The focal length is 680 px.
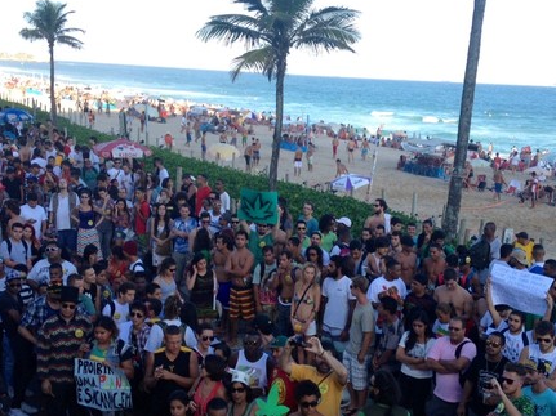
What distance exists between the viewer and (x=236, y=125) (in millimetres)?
56227

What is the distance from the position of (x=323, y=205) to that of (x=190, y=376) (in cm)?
1204

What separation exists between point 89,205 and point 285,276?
4.57 metres

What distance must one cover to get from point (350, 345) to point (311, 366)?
208cm

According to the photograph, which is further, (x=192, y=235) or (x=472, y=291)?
(x=192, y=235)

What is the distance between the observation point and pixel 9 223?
421 inches

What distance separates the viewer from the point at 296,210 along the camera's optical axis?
60.7 feet

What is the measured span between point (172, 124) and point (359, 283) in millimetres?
57089

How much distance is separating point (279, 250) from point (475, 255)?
129 inches

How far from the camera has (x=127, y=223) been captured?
13.4 m

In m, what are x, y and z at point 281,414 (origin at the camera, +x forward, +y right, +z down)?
(5.06, 0.03, 1.55)

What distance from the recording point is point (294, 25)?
62.2ft

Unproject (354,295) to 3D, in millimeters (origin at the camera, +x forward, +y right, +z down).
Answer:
(8359, 939, 1081)

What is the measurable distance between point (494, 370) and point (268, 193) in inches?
233

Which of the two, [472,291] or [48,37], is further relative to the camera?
[48,37]

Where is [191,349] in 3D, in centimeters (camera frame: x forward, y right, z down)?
(681, -87, 142)

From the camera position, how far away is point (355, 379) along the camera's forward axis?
27.2ft

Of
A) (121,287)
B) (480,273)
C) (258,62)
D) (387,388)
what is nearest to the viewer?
(387,388)

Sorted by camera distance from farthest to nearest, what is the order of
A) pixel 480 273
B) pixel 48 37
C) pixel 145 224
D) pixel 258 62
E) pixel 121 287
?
1. pixel 48 37
2. pixel 258 62
3. pixel 145 224
4. pixel 480 273
5. pixel 121 287

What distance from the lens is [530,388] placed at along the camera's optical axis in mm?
6021

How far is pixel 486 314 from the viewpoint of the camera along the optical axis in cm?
823

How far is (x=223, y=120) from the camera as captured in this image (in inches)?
2281

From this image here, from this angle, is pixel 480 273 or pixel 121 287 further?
pixel 480 273
